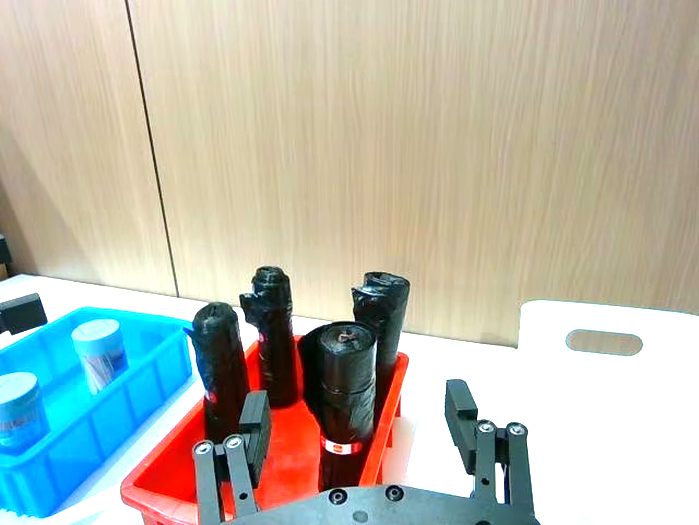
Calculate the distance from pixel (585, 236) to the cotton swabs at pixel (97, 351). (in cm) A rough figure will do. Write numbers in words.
Fifty-eight centimetres.
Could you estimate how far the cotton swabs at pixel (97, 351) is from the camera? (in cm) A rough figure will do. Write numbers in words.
Forty-seven centimetres.
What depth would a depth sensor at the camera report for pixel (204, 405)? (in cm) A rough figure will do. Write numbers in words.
Thirty-seven centimetres.
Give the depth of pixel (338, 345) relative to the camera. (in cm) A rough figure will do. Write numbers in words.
Thirty-one centimetres.
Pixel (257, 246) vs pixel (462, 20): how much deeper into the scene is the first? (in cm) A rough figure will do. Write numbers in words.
Nineteen centimetres.
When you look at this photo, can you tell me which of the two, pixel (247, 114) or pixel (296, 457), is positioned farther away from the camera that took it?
Pixel (247, 114).
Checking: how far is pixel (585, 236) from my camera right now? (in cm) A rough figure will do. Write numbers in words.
Fifty-two centimetres.
